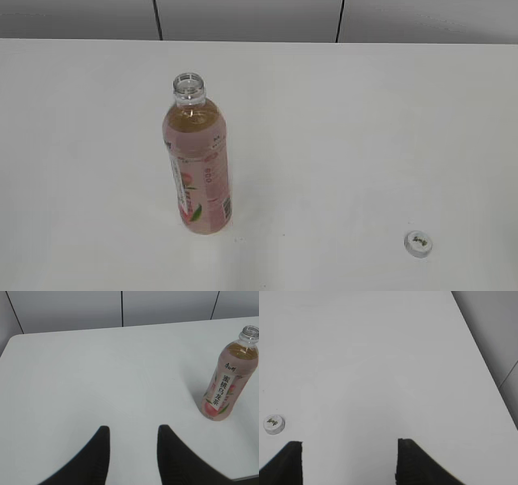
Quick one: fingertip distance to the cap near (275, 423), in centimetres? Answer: About 29.3 centimeters.
